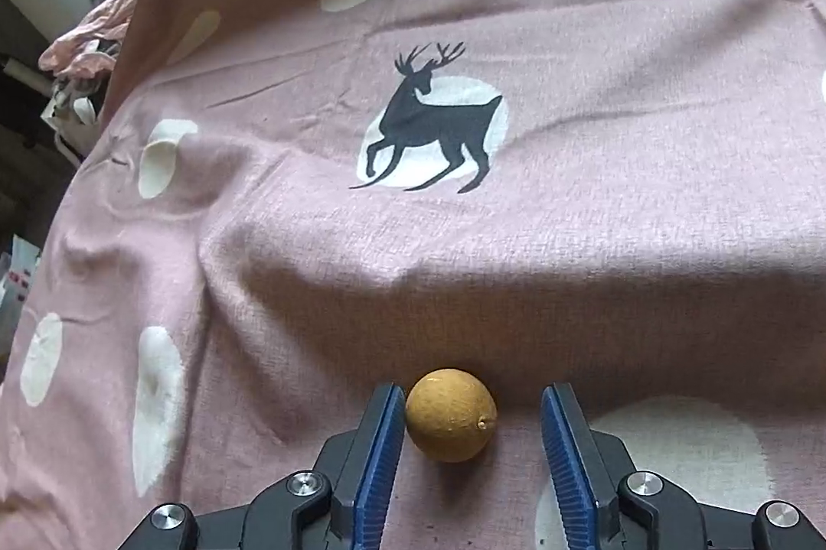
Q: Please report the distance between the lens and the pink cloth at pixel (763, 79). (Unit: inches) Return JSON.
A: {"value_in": 6.0}
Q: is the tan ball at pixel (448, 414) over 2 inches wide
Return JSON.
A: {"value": false}
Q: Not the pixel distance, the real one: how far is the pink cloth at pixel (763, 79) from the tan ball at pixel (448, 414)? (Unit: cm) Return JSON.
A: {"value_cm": 17.2}
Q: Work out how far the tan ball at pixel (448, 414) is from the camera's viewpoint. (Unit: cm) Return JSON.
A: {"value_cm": 11.6}
